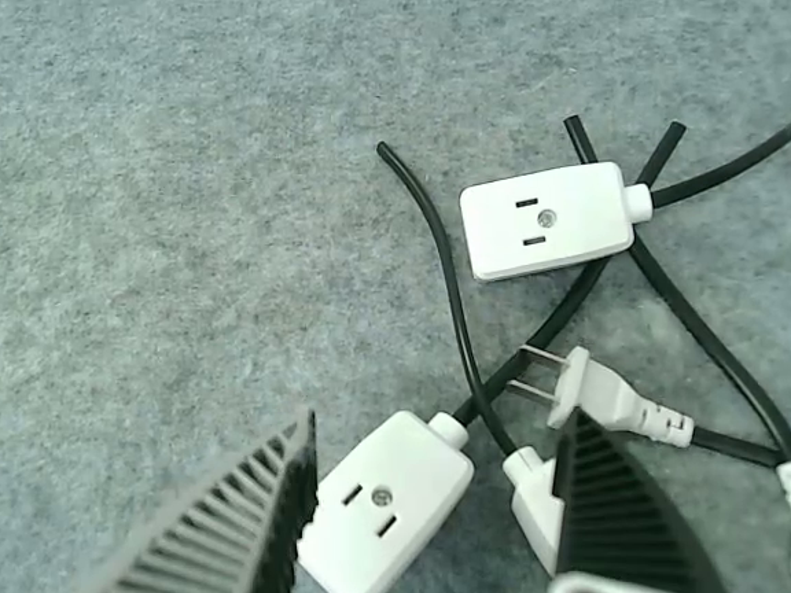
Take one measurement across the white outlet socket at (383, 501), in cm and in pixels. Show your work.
Actual size ≈ 3.0 cm
Edge pixels: (339, 464), (429, 540)
Size in the image = √((429 − 339)² + (540 − 464)²) = 118 px
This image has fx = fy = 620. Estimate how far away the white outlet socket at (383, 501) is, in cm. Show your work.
Distance = focal length × actual size / size in the image = 620 × 3.0 / 118 = 15.8 cm
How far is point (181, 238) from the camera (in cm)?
23.1
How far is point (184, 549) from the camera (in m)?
0.09
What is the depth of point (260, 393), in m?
0.20
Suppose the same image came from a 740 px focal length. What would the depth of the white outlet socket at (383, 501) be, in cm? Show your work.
Distance = focal length × actual size / size in the image = 740 × 3.0 / 118 = 18.8 cm
